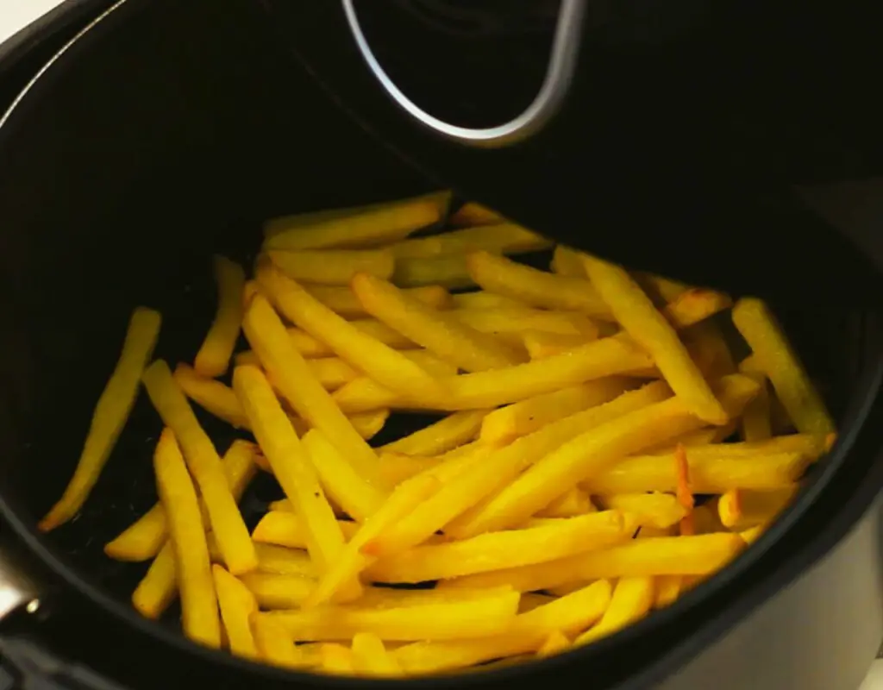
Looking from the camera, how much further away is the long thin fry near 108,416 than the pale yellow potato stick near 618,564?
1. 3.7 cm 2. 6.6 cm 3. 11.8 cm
2
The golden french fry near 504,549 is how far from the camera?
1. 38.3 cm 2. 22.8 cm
1
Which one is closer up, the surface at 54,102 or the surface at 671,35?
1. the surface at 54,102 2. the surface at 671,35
2
